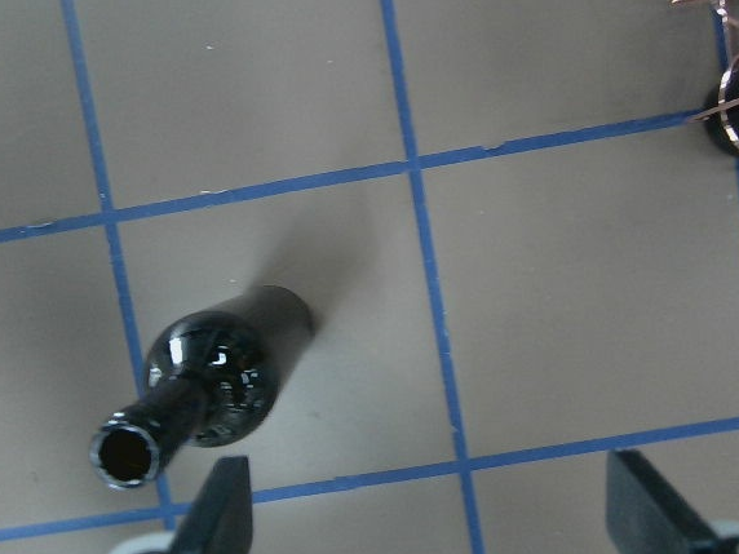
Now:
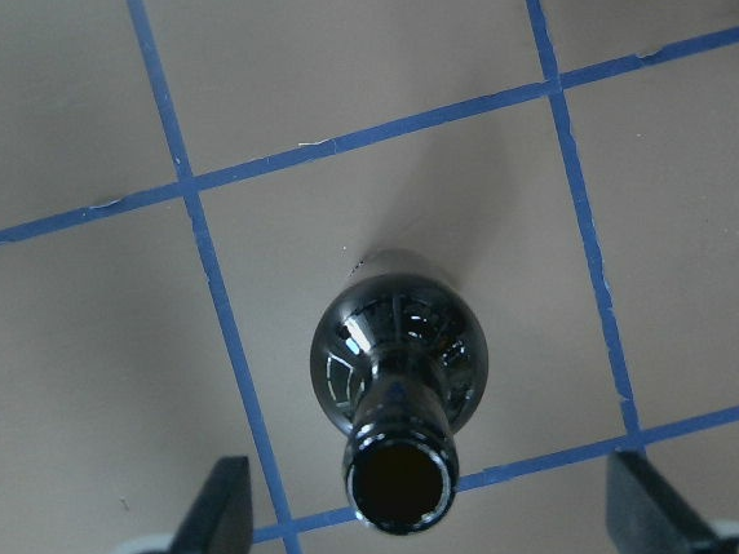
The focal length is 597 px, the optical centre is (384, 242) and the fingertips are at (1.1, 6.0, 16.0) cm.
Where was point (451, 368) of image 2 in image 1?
[250, 385]
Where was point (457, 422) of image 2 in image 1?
[251, 425]
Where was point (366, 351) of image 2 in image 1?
[175, 366]
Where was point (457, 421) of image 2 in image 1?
[251, 424]
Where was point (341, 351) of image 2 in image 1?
[161, 364]
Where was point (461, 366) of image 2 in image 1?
[256, 385]
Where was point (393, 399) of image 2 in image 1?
[149, 400]
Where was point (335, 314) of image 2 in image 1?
[168, 334]
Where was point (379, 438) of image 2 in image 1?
[122, 422]
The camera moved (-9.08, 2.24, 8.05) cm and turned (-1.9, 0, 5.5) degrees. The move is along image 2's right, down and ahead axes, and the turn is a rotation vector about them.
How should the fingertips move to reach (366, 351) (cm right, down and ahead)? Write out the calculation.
In image 1: (175, 366)
Lens distortion: small
Corrected for the turn = (175, 366) rotated by (1.9, 0, -5.5) degrees = (188, 365)
Parallax in x = 188 − 366 = -178 px
Pixels from centre = 188 − 384 = -196 px
Depth = (focal length × move right − pixels from centre × move ahead) / parallax = (597 × (-9.08) − (-196) × 8.05) / (-178) = (-5420.76 − (-1577.8)) / (-178) = -3842.96 / (-178) = 21.6 cm
Right of the camera = (x − centre x) × depth / focal length = (366 − 384) × 21.6 / 597 = -0.7 cm
Down from the camera = (y − centre y) × depth / focal length = (351 − 242) × 21.6 / 597 = 3.9 cm
From the fingertips = (right, down, depth) − fingertips = (-0.7, 3.9, 21.6) − (1.1, 6.0, 16.0) = (-1.8, -2.1, 5.6) cm
Would the fingertips close on that exact spot? no
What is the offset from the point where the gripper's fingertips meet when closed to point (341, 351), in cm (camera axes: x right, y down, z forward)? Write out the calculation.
In image 1: (161, 364)
Lens distortion: small
Corrected for the turn = (161, 364) rotated by (1.9, 0, -5.5) degrees = (174, 364)
Parallax in x = 174 − 341 = -167 px
Pixels from centre = 174 − 384 = -210 px
Depth = (focal length × move right − pixels from centre × move ahead) / parallax = (597 × (-9.08) − (-210) × 8.05) / (-167) = (-5420.76 − (-1690.5)) / (-167) = -3730.26 / (-167) = 22.3 cm
Right of the camera = (x − centre x) × depth / focal length = (341 − 384) × 22.3 / 597 = -1.6 cm
Down from the camera = (y − centre y) × depth / focal length = (351 − 242) × 22.3 / 597 = 4.1 cm
From the fingertips = (right, down, depth) − fingertips = (-1.6, 4.1, 22.3) − (1.1, 6.0, 16.0) = (-2.7, -1.9, 6.3) cm
Would the fingertips close on that exact spot? no
